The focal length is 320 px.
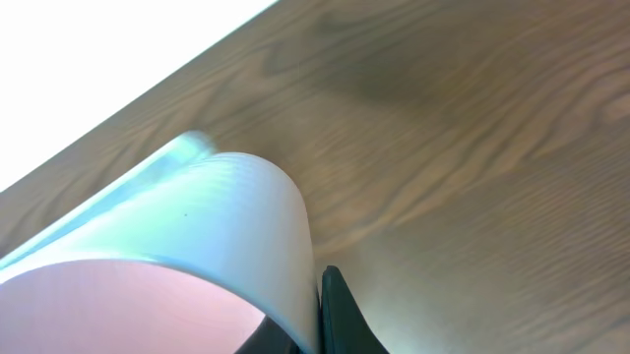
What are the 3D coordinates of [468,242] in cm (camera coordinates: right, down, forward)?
(15.8, 6.8, 32.3)

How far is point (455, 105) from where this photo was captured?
0.349 metres

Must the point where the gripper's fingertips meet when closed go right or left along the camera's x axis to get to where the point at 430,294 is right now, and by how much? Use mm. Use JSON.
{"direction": "right", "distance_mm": 122}

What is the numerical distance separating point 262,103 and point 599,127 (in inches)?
14.51

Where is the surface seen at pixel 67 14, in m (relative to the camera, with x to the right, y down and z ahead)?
(-0.260, -0.172, 0.336)

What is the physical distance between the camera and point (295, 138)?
40.5 cm

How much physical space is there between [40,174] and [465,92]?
67.4 centimetres

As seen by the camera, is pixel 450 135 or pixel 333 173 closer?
pixel 450 135

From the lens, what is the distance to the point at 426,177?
0.346 m

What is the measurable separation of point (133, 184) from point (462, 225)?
329 mm

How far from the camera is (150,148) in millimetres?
479

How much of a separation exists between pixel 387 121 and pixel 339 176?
8.5 cm

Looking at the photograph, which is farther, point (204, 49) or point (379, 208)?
point (204, 49)

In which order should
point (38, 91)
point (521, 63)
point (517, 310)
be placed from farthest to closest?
point (38, 91)
point (521, 63)
point (517, 310)

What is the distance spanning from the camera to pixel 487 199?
32.4 cm

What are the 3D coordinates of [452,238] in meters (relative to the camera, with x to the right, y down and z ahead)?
(0.144, 0.065, 0.328)

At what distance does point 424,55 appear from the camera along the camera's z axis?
0.369 metres

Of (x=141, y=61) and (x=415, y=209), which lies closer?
(x=415, y=209)

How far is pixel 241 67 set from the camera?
45.0 cm

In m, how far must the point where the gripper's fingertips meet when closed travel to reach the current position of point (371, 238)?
0.270

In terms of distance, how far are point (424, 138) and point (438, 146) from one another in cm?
1.7

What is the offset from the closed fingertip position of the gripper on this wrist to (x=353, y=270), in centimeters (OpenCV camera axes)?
(4.7, 7.1, 26.0)

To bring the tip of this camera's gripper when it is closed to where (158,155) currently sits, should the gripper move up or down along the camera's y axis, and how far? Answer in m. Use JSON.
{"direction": "up", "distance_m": 0.053}

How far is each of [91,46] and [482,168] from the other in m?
0.470

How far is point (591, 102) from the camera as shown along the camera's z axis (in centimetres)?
30.9

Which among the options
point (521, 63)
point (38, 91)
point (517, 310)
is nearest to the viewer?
point (517, 310)

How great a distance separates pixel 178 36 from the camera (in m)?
0.417
